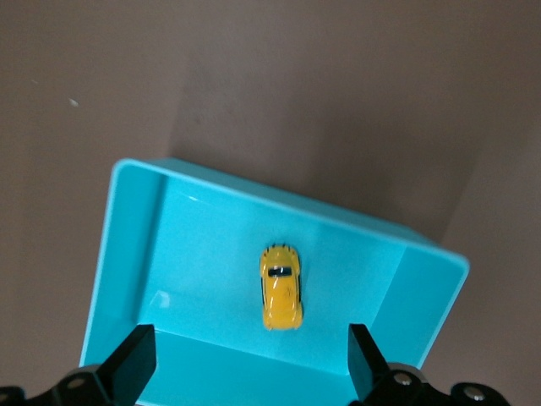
Could you tell me the width of the yellow beetle car at (279,264)? [mm] Format: JSON
Answer:
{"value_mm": 41}
How long is the yellow beetle car at (279,264) from one end to the other? [mm] Format: JSON
Answer:
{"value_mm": 95}
